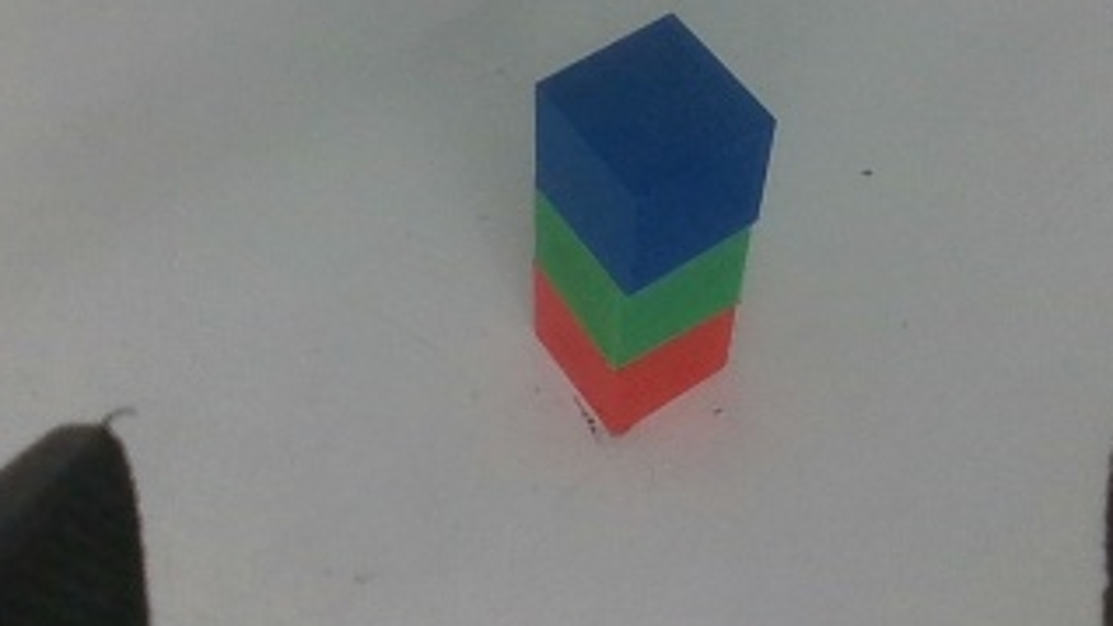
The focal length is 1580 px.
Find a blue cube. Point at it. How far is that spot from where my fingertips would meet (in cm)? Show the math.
Where the fingertips would meet: pixel (641, 507), depth ≈ 11.9 cm
Blue cube: pixel (656, 134), depth ≈ 44.6 cm
Ahead = object depth - fingertip depth = 44.6 - 11.9 = 32.7 cm
Right of the fingertips ≈ 1.5 cm
Down from the fingertips ≈ -2.6 cm
Straight-line distance = √(ahead² + right² + down²) = √(32.7² + 1.5² + (-2.6)²) = 32.8 cm
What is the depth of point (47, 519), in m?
0.100
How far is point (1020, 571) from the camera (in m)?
0.515
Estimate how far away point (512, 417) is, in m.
0.551
